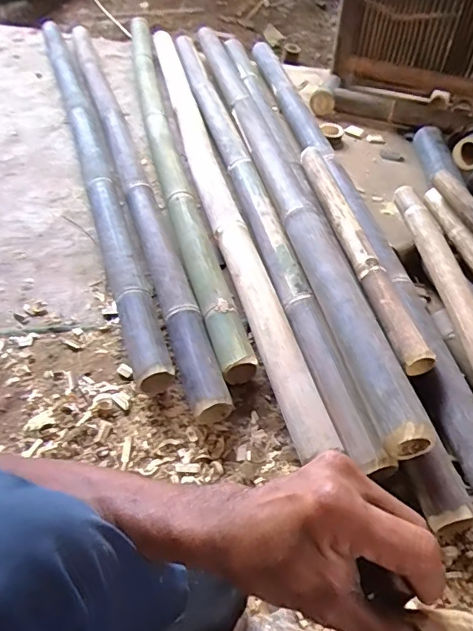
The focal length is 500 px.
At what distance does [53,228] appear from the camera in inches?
43.41

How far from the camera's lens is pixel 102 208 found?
1.070m

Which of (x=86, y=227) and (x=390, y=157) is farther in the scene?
(x=390, y=157)

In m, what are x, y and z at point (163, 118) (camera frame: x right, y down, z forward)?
(-0.198, -0.532, 1.347)

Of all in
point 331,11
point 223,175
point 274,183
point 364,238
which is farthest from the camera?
point 331,11

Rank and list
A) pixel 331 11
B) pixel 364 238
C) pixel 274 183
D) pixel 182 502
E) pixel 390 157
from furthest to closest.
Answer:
pixel 331 11 → pixel 390 157 → pixel 274 183 → pixel 364 238 → pixel 182 502

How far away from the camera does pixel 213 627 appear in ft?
1.815

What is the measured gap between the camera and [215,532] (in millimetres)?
297

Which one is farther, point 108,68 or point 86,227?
point 108,68

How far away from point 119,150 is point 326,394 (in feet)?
2.835

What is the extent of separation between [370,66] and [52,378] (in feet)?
4.204

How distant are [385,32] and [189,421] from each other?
126.8cm

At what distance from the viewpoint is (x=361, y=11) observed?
4.576 feet

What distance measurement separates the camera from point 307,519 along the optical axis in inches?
9.74

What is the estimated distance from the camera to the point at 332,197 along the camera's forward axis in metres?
1.059

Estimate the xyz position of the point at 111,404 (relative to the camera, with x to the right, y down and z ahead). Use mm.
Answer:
(-210, 150, 835)

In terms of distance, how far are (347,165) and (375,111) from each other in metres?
0.287

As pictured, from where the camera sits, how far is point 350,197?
1.107m

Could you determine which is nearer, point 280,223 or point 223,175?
point 280,223

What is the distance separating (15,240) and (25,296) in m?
0.176

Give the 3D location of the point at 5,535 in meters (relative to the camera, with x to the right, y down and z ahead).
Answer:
(-0.110, 0.104, 0.236)

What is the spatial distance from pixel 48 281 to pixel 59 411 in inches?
12.15

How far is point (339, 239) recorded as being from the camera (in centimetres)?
101.3
